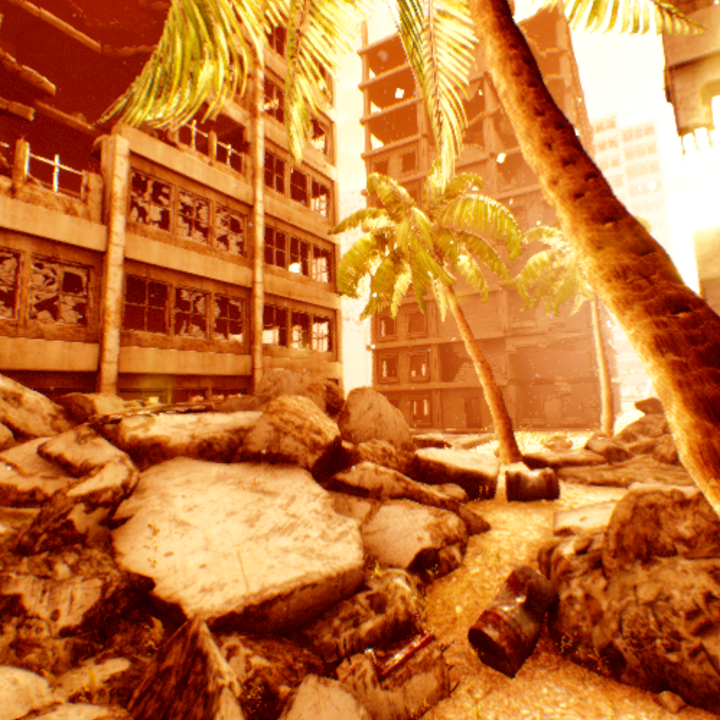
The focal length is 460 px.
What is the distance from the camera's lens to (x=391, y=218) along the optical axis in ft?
57.5

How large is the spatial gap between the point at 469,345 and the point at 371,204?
78.3 ft

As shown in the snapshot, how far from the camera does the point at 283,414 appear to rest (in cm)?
830

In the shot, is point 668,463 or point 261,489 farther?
point 668,463

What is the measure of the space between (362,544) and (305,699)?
2003 mm

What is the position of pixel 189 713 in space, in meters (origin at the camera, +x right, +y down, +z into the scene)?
(-1.06, 2.21, 3.20)

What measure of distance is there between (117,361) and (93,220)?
3.60 m

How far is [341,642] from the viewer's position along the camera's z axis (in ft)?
16.0

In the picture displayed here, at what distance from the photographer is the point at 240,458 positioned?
318 inches

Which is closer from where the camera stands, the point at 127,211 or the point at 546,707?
the point at 546,707

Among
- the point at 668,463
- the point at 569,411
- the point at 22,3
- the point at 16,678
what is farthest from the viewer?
the point at 569,411

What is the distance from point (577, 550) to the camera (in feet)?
17.8

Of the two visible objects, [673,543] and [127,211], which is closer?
[673,543]

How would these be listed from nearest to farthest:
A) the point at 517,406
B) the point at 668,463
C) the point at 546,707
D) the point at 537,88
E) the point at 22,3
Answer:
the point at 537,88 < the point at 546,707 < the point at 668,463 < the point at 22,3 < the point at 517,406

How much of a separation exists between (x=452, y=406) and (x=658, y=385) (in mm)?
30437

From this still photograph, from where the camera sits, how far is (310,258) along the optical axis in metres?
19.1

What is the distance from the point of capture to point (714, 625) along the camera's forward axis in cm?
389

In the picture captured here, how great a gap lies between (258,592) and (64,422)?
22.2 feet

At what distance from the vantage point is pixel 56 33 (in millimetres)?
16184

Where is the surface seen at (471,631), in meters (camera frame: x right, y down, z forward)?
(1.13, 2.69, 4.82)

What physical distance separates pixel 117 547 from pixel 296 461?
287cm

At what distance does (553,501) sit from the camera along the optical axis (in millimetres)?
8161

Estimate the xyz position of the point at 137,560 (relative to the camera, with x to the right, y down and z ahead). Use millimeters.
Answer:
(-2408, 2159, 5425)
